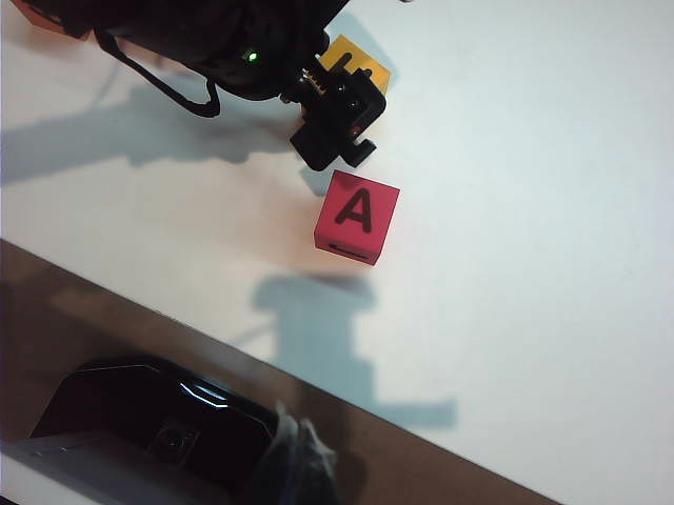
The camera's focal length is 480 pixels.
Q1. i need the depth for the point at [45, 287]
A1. 1115 mm

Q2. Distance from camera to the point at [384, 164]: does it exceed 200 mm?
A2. yes

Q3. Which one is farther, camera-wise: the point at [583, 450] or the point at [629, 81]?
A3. the point at [629, 81]

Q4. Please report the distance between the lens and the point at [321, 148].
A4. 288 mm

